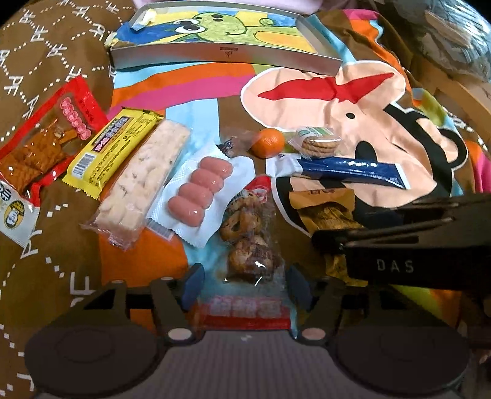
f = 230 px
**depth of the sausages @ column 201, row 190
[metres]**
0.178 m

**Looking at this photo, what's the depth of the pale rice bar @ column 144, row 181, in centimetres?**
16.4 cm

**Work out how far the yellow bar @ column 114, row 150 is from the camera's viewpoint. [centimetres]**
17.4 cm

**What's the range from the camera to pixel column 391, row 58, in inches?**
12.4 in

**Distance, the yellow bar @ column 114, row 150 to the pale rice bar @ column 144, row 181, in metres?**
0.051 m

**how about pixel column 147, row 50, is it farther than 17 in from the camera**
nope

